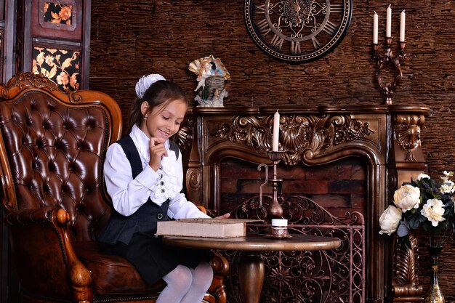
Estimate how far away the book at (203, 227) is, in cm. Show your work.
Edge pixels: (158, 222), (260, 222)
True size: about 35.5 cm
Size in the image = 260 - 158 = 102 px
Focal length: about 660 px
Distance from the camera = focal length * true size / size in the image = 660 * 35.5 / 102 = 229.7 cm
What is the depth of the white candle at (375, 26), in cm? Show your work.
Edge pixels: (375, 11), (375, 44)
True size: about 20.5 cm
Size in the image = 44 - 11 = 33 px
Distance from the camera = focal length * true size / size in the image = 660 * 20.5 / 33 = 410.0 cm
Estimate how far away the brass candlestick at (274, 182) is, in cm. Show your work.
Edge pixels: (271, 150), (270, 219)
True size: about 26.0 cm
Size in the image = sqrt((271 - 270)^2 + (219 - 150)^2) = 69 px
Distance from the camera = focal length * true size / size in the image = 660 * 26.0 / 69 = 248.7 cm
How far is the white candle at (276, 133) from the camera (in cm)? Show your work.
Edge pixels: (276, 110), (275, 151)
True size: about 15.5 cm
Size in the image = sqrt((276 - 275)^2 + (151 - 110)^2) = 41 px
Distance from the camera = focal length * true size / size in the image = 660 * 15.5 / 41 = 249.5 cm
